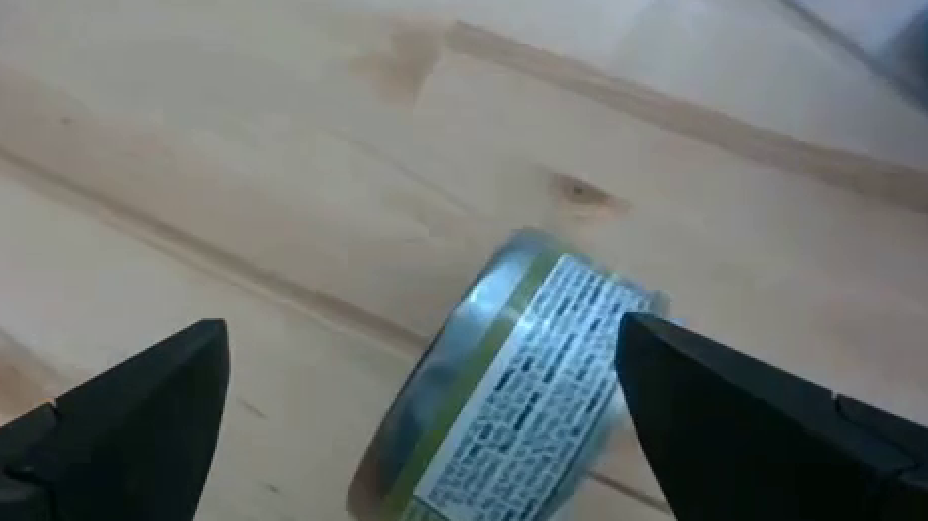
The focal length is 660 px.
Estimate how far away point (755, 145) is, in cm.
22.0
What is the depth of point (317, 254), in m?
0.22
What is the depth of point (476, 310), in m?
0.13
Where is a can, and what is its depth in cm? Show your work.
Location: (512, 411)
Edge pixels: (420, 356), (590, 467)
Span in the image = sqrt((590 - 420)^2 + (467 - 356)^2) = 203 px
Physical span ≈ 3.7 cm
Distance from the camera = focal length * physical span / span in the image = 660 * 3.7 / 203 = 12.0 cm
